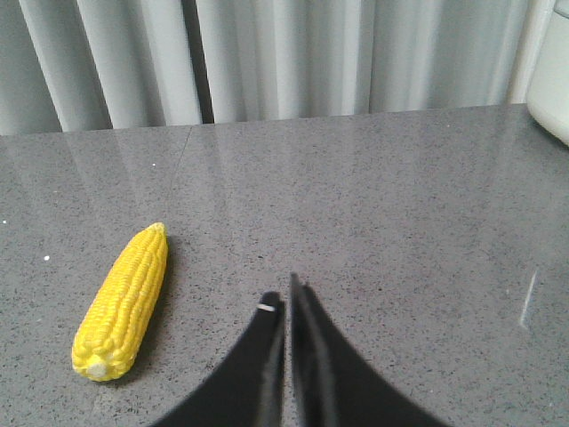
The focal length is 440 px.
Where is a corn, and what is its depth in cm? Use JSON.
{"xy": [111, 331], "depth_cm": 32.9}
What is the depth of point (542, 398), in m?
0.315
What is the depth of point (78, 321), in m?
0.398
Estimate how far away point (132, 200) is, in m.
0.562
